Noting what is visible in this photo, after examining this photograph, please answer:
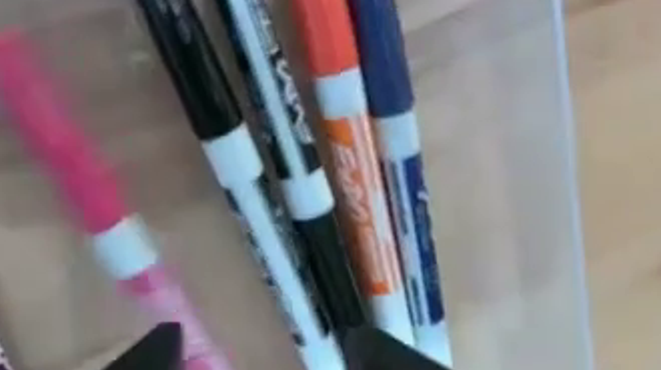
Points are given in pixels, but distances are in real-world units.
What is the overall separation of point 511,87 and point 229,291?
94 millimetres

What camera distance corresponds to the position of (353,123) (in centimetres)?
15.6

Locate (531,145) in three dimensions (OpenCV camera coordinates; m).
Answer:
(0.055, -0.011, 0.195)

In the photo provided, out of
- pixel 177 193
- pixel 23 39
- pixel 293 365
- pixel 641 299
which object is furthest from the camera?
pixel 641 299

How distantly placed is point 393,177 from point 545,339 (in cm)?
9.1

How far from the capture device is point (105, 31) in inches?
5.61

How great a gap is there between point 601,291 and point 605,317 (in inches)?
0.41

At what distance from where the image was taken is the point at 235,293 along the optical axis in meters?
0.170

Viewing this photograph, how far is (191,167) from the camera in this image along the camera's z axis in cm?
15.7

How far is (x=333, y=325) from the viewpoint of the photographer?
17.0 cm

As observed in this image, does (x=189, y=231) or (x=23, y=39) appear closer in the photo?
(x=23, y=39)

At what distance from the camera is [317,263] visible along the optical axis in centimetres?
16.3

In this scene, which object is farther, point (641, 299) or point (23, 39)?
point (641, 299)

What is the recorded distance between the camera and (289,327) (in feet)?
0.554

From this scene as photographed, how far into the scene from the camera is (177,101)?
0.152 meters

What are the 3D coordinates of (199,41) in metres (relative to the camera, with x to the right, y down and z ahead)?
(-0.029, -0.031, 0.141)

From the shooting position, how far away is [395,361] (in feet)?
0.301

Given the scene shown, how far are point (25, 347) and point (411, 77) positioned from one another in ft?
0.394

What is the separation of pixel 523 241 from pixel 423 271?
0.044 meters

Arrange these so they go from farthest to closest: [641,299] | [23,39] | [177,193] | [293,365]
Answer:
1. [641,299]
2. [293,365]
3. [177,193]
4. [23,39]

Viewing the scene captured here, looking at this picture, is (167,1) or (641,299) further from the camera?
(641,299)

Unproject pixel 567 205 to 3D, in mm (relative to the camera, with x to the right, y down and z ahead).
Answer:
(69, 7, 206)

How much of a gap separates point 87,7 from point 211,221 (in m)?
0.058
